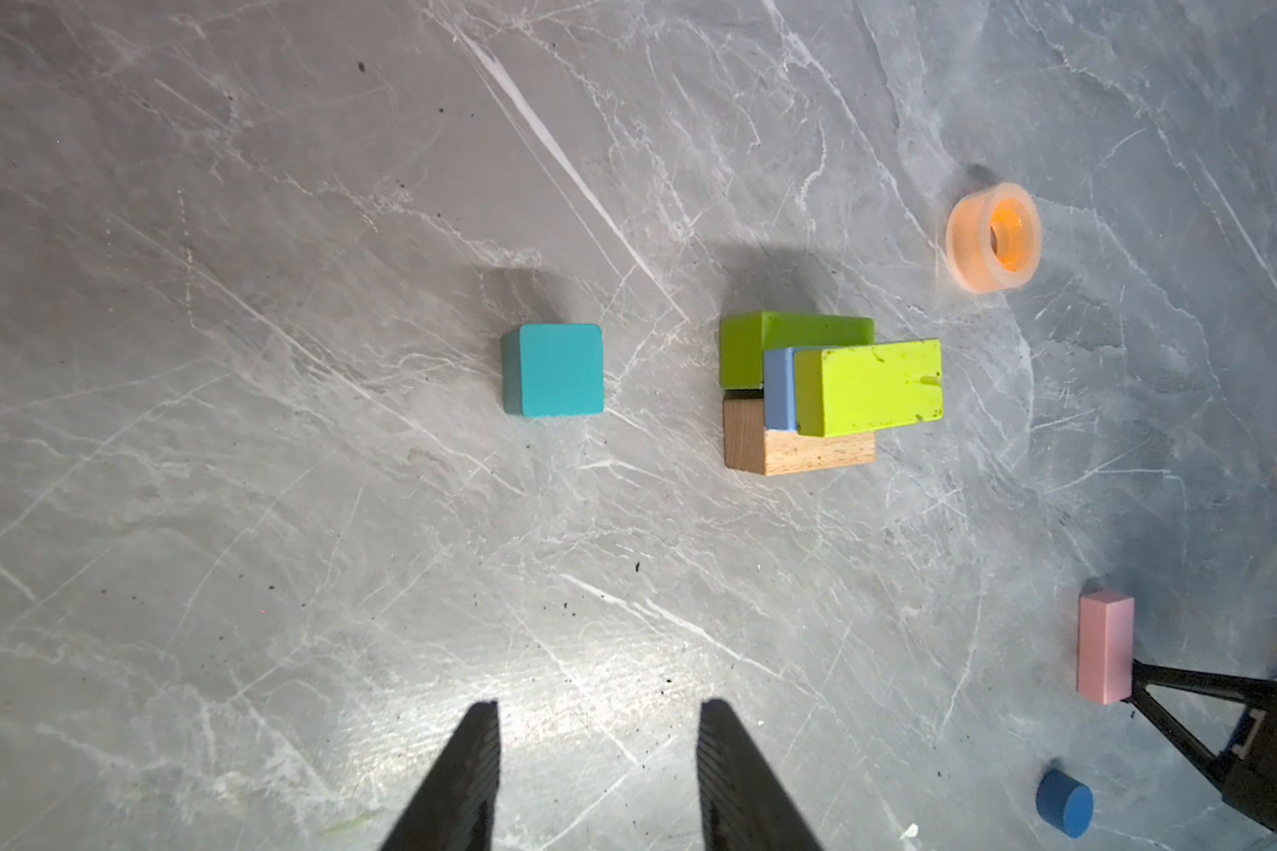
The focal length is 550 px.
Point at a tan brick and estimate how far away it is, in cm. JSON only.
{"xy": [798, 452], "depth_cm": 22.9}
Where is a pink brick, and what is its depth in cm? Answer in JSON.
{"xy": [1105, 656], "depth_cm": 34.2}
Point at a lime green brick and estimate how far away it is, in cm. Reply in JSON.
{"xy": [872, 385], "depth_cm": 20.2}
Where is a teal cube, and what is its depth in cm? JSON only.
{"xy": [553, 369], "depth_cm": 18.8}
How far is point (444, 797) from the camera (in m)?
0.072
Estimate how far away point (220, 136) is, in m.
0.177
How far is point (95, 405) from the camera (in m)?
0.168
